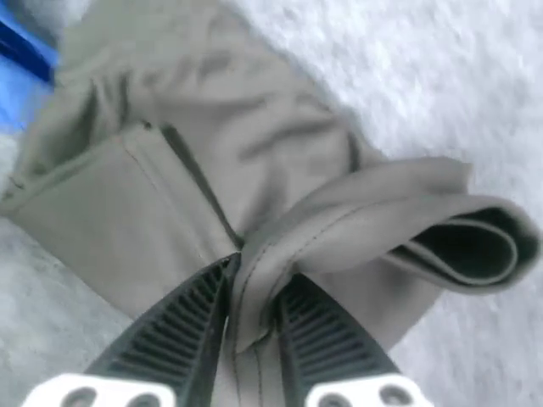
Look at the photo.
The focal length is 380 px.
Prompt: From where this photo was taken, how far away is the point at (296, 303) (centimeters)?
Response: around 10.6 cm

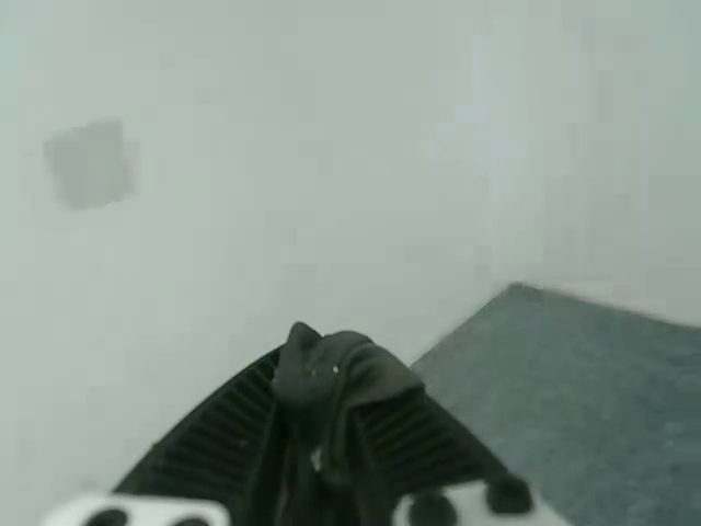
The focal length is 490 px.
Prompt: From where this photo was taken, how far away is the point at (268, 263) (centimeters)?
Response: around 52.1 cm

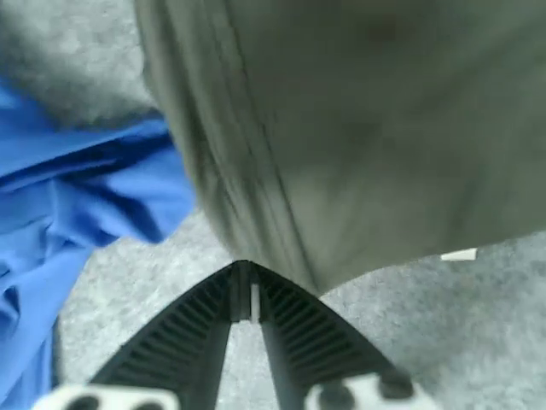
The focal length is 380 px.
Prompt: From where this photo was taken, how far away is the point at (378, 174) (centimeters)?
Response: around 17.6 cm

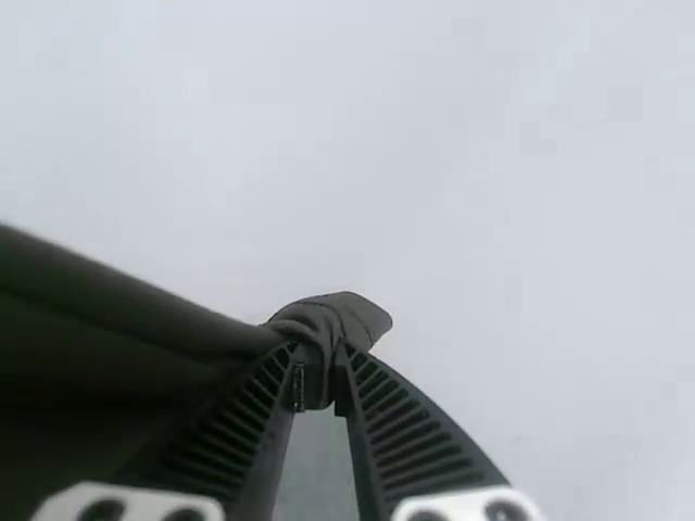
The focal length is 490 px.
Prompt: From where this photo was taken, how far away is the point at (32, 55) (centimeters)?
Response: around 44.2 cm

